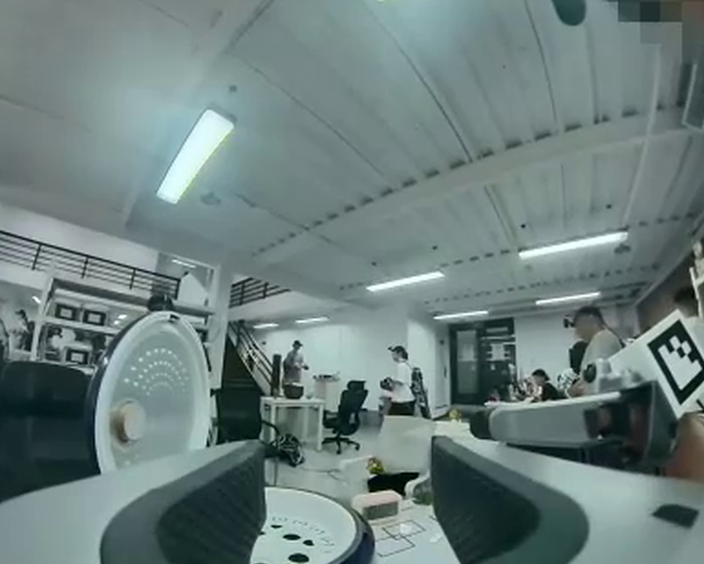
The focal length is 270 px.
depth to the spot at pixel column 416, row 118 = 1.8 meters.
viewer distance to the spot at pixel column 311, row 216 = 3.1 meters.
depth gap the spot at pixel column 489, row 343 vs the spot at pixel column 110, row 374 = 4.6 meters.
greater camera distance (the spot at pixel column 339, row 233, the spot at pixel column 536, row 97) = The spot at pixel column 339, row 233.
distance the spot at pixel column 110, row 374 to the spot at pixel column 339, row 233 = 2.9 meters.
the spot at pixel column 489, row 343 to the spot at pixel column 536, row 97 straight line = 4.3 meters.
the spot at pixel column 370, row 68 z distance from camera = 1.5 meters.
